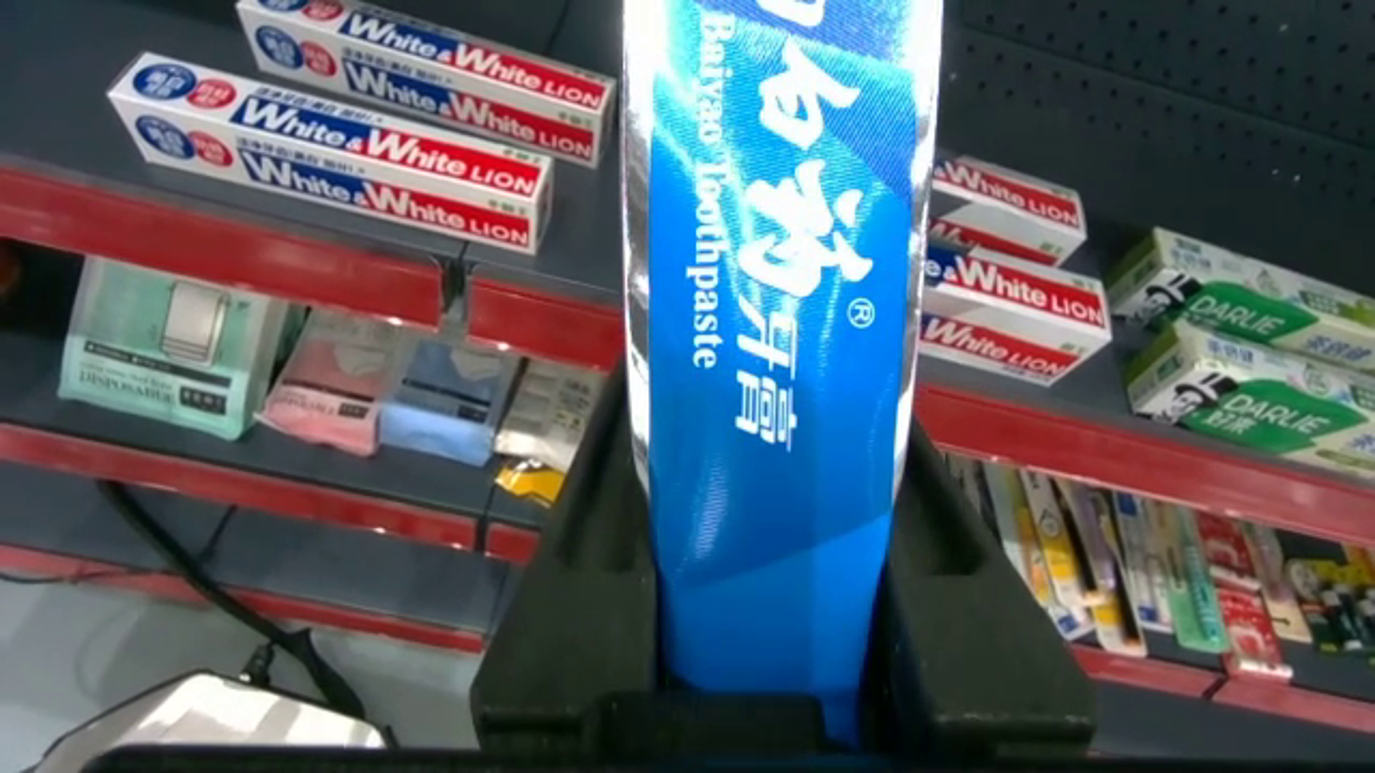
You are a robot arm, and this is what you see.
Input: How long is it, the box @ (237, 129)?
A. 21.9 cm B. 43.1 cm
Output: A
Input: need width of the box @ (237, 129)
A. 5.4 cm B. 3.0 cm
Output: A
